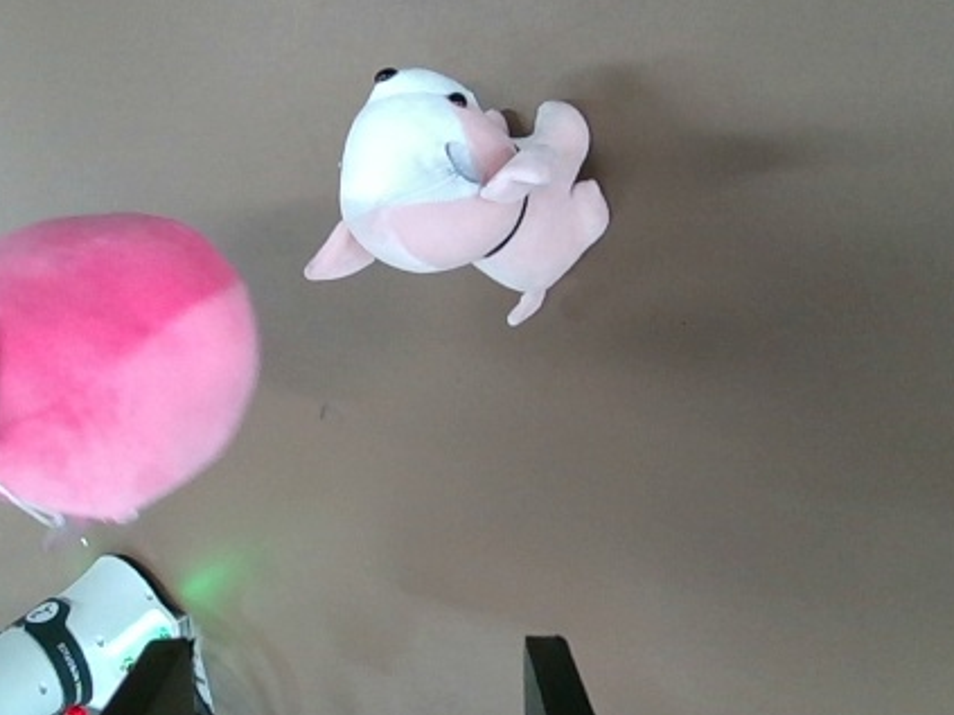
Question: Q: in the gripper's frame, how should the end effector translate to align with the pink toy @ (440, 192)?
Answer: Go 1.1 in to the right and 4.3 in up.

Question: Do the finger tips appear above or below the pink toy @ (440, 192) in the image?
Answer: In the image, the finger tips are below the pink toy @ (440, 192).

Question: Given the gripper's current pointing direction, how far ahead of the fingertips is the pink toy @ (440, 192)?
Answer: The pink toy @ (440, 192) is 12.3 in ahead.

